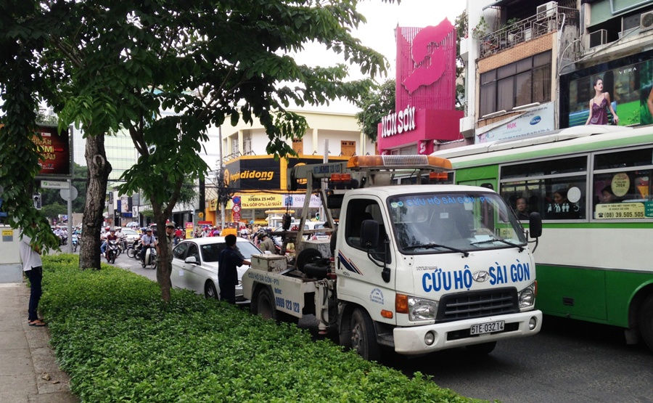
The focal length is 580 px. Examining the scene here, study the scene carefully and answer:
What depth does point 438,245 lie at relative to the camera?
6.09 m

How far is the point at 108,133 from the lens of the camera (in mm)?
6898

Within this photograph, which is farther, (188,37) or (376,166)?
(188,37)

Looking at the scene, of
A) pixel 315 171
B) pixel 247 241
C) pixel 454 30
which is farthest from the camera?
pixel 454 30

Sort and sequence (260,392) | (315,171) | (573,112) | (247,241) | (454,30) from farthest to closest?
1. (454,30)
2. (573,112)
3. (247,241)
4. (315,171)
5. (260,392)

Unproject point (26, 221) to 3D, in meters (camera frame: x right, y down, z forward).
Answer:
(-3.61, 0.24, 6.93)

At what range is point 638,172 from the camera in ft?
22.5

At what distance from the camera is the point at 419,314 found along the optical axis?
5754 millimetres

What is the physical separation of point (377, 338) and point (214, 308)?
2790 millimetres

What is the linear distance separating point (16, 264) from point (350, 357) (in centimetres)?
1720

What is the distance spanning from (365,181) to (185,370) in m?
3.82

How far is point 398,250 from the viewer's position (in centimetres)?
602

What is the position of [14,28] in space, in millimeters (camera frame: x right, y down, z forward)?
(-3630, -2012, 6707)

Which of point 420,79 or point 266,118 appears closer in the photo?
point 266,118

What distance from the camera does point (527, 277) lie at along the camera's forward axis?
20.6 feet

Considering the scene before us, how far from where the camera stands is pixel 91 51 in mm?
7020

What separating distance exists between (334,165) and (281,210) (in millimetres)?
37856

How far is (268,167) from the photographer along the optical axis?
4638cm

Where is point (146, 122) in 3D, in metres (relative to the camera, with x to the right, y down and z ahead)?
(-2.44, -1.07, 7.79)

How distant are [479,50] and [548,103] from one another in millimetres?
5237

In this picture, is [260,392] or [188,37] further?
[188,37]

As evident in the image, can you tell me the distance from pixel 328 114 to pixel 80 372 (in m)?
45.7

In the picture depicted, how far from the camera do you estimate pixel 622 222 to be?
704 centimetres
